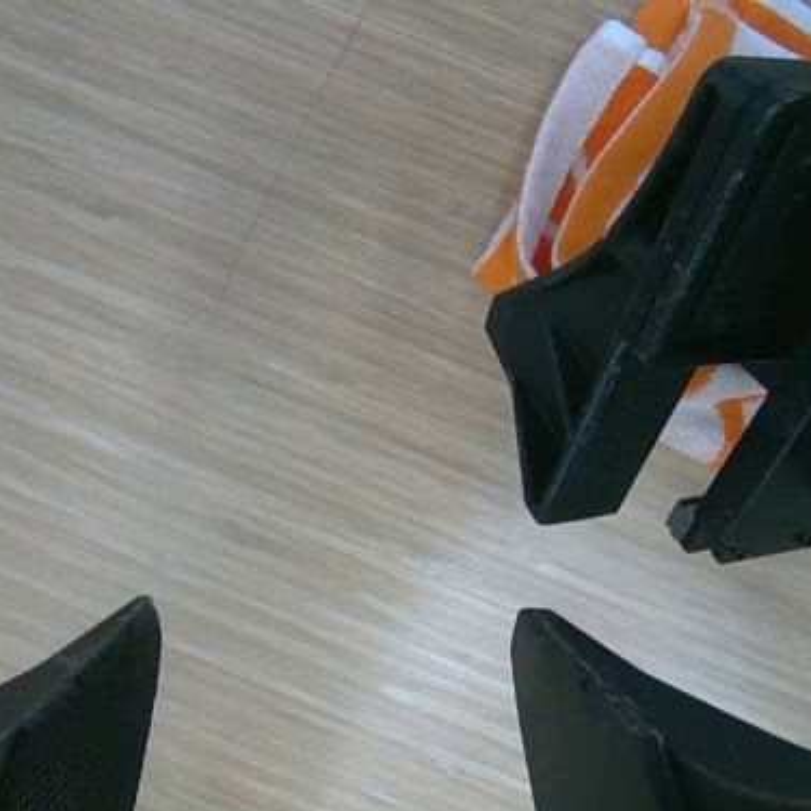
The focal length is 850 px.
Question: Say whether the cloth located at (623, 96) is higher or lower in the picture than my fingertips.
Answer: higher

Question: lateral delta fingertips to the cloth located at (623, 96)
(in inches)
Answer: 3.3 right

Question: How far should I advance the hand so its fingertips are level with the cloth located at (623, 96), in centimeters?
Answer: 18.5

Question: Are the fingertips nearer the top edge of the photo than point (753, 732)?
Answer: yes

